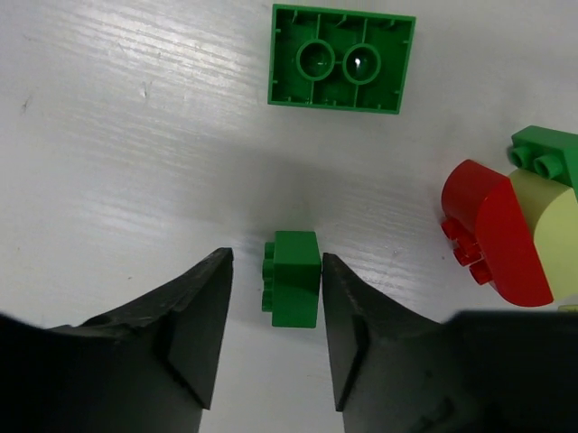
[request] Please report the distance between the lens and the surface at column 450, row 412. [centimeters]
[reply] 3.8cm
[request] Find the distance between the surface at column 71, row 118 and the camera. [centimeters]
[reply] 14.7cm
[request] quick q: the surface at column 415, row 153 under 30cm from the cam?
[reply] yes
